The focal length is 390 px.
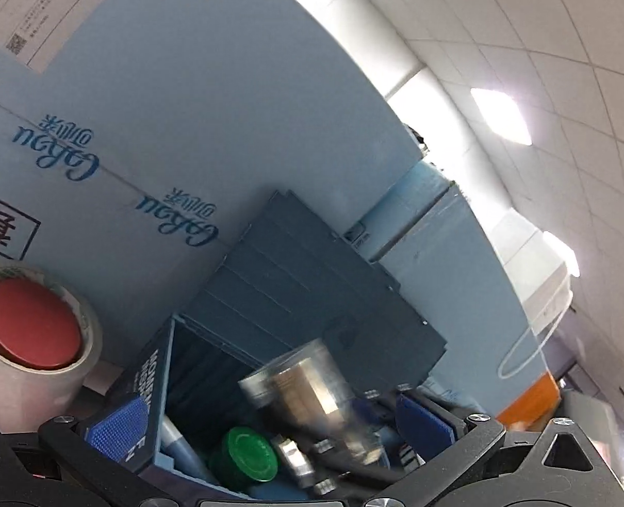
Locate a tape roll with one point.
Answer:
[15, 379]

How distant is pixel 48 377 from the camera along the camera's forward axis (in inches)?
5.83

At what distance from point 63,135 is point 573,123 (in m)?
3.16

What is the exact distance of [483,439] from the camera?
8.2 centimetres

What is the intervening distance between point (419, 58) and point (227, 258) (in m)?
4.33

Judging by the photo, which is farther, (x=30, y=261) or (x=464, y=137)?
(x=464, y=137)

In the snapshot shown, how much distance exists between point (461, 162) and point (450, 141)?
34.1 cm

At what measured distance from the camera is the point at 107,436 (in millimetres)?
90

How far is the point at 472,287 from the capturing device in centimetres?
31.8

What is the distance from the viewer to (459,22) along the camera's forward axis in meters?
2.56

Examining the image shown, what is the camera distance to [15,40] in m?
0.13

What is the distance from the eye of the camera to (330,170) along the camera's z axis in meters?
0.24

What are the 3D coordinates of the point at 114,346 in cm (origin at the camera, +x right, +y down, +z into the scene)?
(-14.7, 6.7, 25.3)

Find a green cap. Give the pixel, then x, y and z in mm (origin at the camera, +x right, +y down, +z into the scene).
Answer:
(249, 454), at (-42, 140, 241)

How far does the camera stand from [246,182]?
22.7 cm

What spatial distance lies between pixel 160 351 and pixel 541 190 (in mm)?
4561

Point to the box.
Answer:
[154,400]

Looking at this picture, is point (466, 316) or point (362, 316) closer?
point (362, 316)

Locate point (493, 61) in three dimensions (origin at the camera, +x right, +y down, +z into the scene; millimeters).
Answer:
(1515, -1617, 2651)

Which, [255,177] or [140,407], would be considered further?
[255,177]

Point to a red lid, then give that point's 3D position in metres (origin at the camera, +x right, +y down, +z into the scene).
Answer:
[33,323], at (-0.150, 0.034, 0.166)
